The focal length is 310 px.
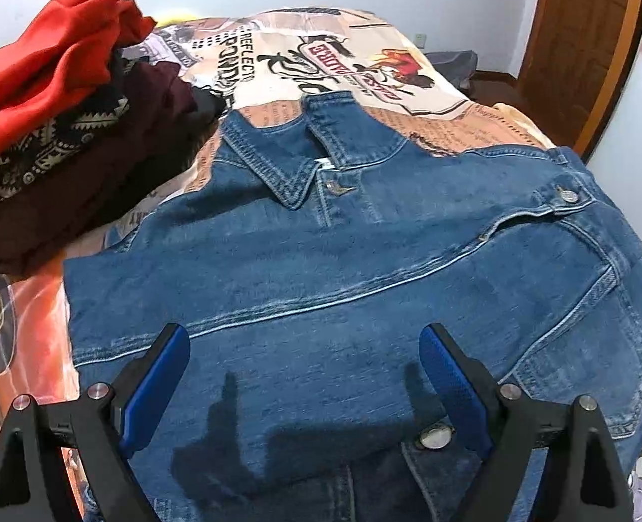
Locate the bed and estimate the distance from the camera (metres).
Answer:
(354,51), 0.518 metres

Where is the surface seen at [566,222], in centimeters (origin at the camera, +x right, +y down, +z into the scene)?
(20.3, -2.7, 19.1)

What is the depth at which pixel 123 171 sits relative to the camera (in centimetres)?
23.3

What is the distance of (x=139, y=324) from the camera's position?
0.19 metres

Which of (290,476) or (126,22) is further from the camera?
(126,22)

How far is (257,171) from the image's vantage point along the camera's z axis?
227mm

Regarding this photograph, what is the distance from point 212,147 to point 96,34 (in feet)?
0.59

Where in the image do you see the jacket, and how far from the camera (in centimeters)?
(354,282), 20.8 centimeters

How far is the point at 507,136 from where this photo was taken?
0.30 m

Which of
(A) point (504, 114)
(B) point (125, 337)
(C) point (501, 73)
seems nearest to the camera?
(B) point (125, 337)

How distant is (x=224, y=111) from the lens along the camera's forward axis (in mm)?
327

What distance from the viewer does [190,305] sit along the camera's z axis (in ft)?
0.64

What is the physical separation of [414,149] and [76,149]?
317 millimetres

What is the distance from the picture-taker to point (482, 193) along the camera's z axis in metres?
0.24

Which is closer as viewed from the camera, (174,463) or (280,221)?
(174,463)

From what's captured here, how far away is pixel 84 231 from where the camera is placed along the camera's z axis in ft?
0.82

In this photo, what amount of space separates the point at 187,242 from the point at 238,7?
52.61 inches

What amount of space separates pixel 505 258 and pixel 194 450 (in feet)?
0.77

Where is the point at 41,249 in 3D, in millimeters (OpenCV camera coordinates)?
(-281, -7, 215)
